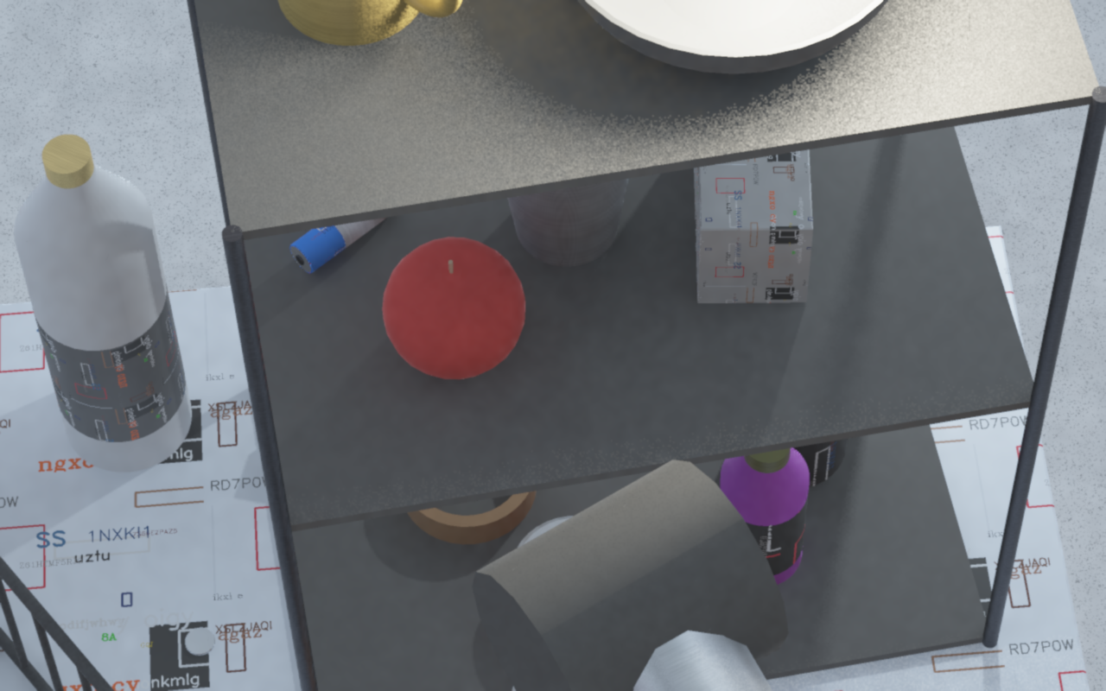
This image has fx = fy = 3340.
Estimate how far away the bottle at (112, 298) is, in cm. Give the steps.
Actual span ≈ 8.6 cm
Edges: (35, 319), (165, 285)
Span in pixels = √((165 - 35)² + (319 - 285)²) = 134 px
Distance = focal length · actual span / span in pixels = 3340 · 8.6 / 134 = 214.4 cm
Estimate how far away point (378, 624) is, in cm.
220.9
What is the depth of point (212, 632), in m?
2.21
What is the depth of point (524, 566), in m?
1.51
